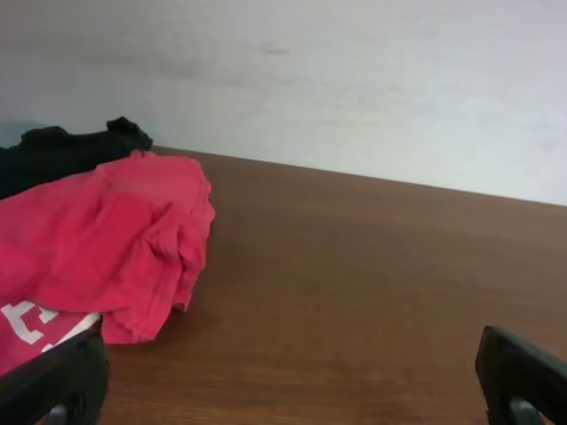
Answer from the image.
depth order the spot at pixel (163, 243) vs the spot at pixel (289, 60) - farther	the spot at pixel (289, 60)
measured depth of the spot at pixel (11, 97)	595 millimetres
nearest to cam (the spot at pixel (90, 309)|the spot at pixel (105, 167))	the spot at pixel (90, 309)
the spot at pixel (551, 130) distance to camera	577 millimetres
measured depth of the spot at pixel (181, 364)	278 millimetres
